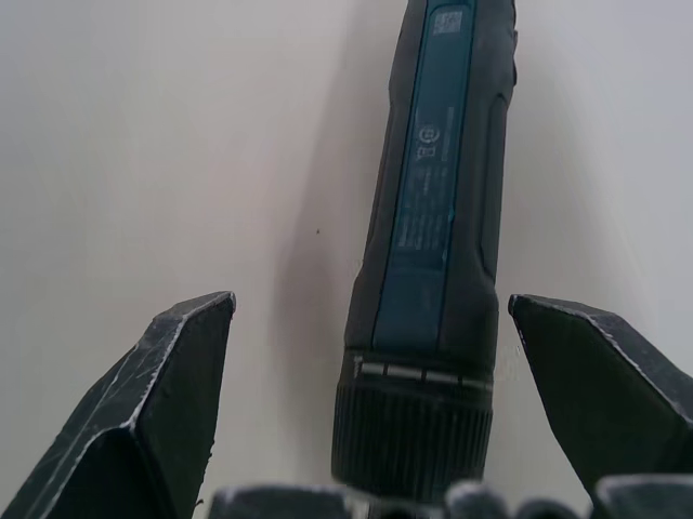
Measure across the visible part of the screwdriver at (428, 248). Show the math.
Physical span ~ 3.0 cm
Opposite edges: (366, 244), (497, 254)
Span in the image = sqrt((497 - 366)**2 + (254 - 244)**2) = 131 px
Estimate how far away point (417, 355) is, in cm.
8.8
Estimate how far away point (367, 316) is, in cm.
9.1
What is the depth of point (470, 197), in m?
0.097
